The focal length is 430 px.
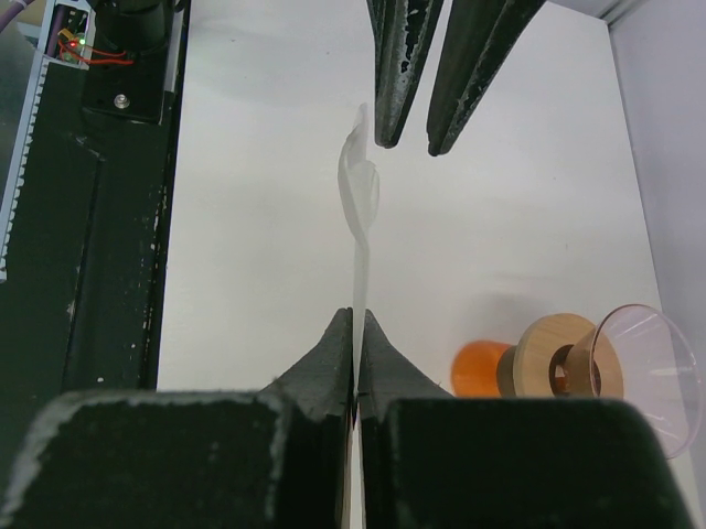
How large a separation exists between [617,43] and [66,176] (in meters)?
0.910

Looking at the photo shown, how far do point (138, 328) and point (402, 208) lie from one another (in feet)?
1.045

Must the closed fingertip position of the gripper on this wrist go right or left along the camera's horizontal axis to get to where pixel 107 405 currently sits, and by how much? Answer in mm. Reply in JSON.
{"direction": "left", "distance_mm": 19}

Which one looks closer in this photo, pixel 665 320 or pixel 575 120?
pixel 665 320

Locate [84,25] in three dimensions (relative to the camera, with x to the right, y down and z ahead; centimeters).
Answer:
(-28.7, -25.3, 44.7)

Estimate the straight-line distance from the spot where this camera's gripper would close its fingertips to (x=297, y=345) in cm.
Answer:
31.3

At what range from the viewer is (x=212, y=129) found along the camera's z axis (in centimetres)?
47.2

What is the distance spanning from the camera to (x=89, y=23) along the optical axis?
450mm

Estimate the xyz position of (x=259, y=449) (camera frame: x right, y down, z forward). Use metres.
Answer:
(-0.007, 0.013, 0.031)

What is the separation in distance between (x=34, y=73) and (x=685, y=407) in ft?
2.162

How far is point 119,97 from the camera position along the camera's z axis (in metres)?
0.437

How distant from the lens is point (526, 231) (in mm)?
594

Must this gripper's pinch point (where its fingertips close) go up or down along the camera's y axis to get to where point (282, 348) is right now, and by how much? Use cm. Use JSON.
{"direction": "down", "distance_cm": 6.7}

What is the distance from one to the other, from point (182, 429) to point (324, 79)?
1.848ft

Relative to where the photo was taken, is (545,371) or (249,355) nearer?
(545,371)

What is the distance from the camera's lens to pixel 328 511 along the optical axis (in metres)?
0.064

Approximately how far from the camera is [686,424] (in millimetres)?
334

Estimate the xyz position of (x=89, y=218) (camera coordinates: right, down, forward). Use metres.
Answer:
(-0.254, -0.046, 0.405)

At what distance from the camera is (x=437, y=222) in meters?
0.546

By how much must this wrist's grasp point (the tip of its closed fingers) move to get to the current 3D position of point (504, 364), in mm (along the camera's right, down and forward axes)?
(142, 77, 265)

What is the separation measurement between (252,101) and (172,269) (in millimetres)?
215

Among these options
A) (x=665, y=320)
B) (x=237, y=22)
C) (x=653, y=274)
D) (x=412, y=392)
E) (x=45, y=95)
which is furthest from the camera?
(x=653, y=274)

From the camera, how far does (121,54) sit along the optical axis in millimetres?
445

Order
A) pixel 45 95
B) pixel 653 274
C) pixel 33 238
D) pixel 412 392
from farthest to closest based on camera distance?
pixel 653 274 → pixel 45 95 → pixel 33 238 → pixel 412 392

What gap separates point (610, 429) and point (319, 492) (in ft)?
0.122

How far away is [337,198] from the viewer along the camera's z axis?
0.503m

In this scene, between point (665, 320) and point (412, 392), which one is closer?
point (412, 392)
